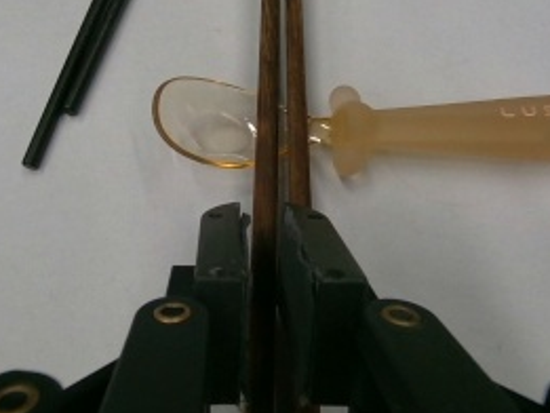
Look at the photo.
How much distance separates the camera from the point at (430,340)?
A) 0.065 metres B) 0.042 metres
A
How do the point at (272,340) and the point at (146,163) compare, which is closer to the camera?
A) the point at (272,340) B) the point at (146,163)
A
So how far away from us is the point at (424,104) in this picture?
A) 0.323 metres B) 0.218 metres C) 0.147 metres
C
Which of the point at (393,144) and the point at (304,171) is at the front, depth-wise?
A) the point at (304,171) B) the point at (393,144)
A
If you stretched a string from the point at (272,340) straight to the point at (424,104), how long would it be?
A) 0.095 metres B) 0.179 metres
A
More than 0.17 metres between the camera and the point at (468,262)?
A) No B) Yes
A
